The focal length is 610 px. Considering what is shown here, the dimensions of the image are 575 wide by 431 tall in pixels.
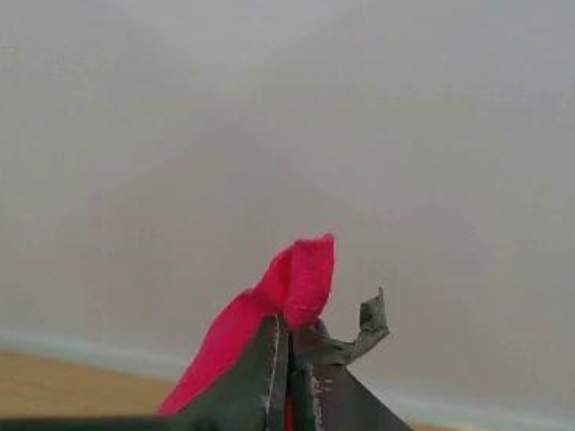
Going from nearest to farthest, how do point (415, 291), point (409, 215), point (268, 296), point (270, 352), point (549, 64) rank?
point (270, 352) → point (268, 296) → point (549, 64) → point (409, 215) → point (415, 291)

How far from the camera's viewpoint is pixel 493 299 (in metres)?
0.668

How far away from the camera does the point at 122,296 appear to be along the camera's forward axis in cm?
78.3

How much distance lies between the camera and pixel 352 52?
55.8cm

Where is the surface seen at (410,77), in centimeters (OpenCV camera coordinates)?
(11.1, -12.4, 55.9)

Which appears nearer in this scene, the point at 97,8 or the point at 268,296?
the point at 268,296

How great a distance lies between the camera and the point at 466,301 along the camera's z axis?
0.676 m

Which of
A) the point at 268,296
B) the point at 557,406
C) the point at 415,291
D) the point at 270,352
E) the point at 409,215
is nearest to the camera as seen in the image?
the point at 270,352

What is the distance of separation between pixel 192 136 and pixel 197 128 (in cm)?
1.1

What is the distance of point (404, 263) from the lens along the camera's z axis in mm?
667

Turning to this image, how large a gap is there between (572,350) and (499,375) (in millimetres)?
91

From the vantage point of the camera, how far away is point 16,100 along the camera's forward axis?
657 mm

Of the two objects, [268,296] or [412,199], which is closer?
[268,296]

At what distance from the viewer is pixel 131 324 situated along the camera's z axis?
806 mm

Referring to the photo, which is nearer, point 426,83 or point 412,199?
point 426,83

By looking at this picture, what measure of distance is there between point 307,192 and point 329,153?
0.052m

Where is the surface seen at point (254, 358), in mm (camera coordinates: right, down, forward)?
(-6, 27, 113)

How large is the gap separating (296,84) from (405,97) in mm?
102

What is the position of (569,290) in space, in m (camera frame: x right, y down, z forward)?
(0.303, 0.080, 0.641)

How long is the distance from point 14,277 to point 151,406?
0.250 meters

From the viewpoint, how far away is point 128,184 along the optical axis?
26.98 inches

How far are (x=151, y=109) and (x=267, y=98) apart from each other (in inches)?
4.80

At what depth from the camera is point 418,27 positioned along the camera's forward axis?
535mm
